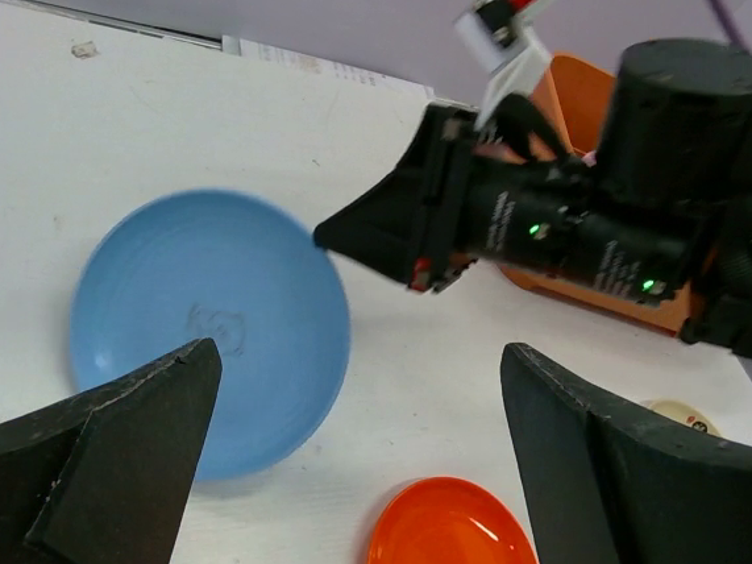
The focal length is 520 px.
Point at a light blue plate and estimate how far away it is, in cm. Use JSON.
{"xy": [199, 264], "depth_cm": 36.8}
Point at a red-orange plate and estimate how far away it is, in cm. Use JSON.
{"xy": [448, 547], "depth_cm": 40.8}
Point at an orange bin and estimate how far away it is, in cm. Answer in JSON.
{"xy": [572, 95], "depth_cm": 67.2}
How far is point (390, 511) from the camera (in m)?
0.396
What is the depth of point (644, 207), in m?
0.225
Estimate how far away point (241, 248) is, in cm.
36.7
